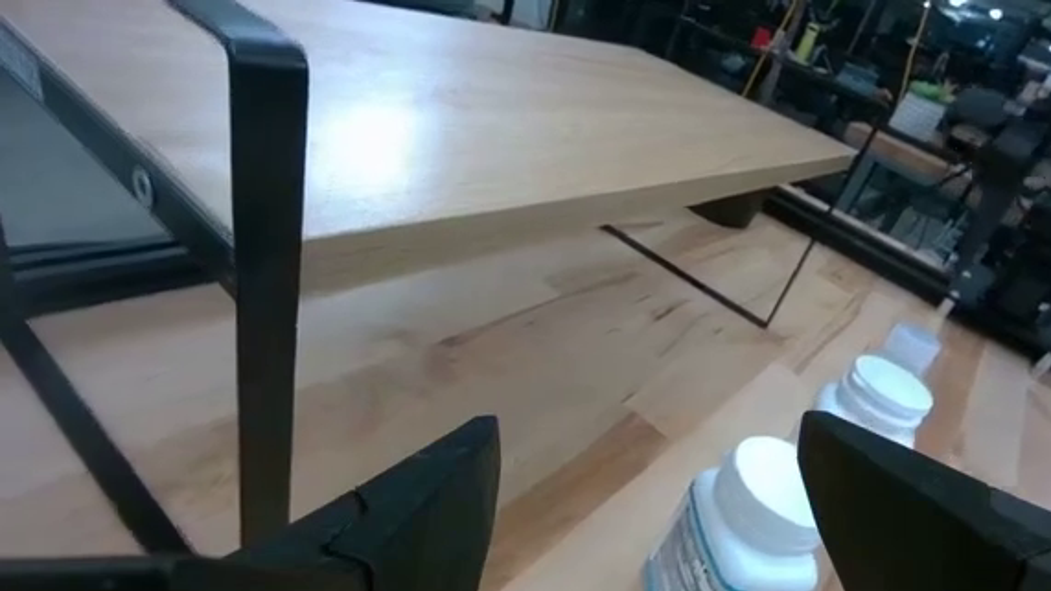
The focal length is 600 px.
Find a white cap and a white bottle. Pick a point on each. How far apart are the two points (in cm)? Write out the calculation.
White cap: pixel (762, 499), depth ~ 18.6 cm
White bottle: pixel (729, 573), depth ~ 19.3 cm
Gap in the image plane ~ 2.7 cm
Depth gap = 19.3 - 18.6 = 0.7 cm
Distance = sqrt(gap in the image plane**2 + depth gap**2) = sqrt(2.7**2 + 0.7**2) = 2.8 cm
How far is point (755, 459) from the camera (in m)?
0.201
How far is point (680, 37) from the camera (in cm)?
315.8
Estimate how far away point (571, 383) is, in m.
0.343
